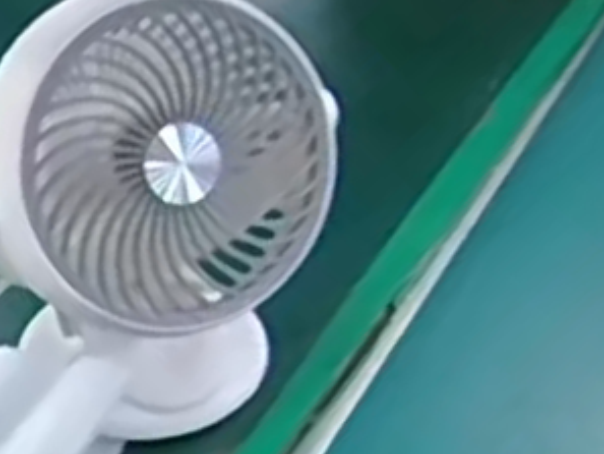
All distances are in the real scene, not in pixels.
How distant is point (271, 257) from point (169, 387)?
3.45 inches

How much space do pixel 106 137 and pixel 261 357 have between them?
0.521 ft

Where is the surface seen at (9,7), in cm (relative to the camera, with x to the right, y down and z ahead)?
(-25.8, -19.5, 118.1)

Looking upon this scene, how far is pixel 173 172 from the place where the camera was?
525mm

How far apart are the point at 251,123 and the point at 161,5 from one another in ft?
0.321

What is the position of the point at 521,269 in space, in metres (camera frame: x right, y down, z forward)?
(0.181, 0.035, 1.157)

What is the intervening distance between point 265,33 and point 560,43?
589 mm

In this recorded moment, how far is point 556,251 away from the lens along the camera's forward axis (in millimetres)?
1136

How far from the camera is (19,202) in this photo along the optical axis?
0.511 meters

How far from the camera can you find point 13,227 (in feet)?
1.701

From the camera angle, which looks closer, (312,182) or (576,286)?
(312,182)

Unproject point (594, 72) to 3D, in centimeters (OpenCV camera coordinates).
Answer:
(20.4, -10.9, 98.1)

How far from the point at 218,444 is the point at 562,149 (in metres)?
0.498

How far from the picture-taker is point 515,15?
1.082m

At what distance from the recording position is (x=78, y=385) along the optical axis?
1.634 ft

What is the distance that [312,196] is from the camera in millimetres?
571

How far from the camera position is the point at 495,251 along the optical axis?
1147mm

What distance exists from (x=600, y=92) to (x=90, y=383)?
0.584 meters

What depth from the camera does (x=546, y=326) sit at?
1200mm
